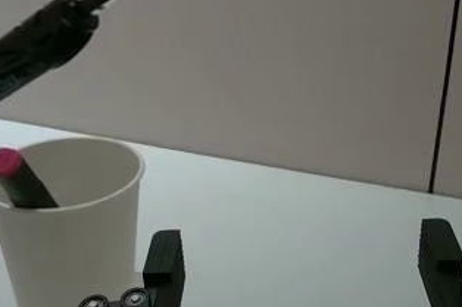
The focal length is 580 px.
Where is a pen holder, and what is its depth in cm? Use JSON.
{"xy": [69, 241], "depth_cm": 30.2}
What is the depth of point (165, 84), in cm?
57.9
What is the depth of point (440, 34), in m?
0.487
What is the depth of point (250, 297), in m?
0.401
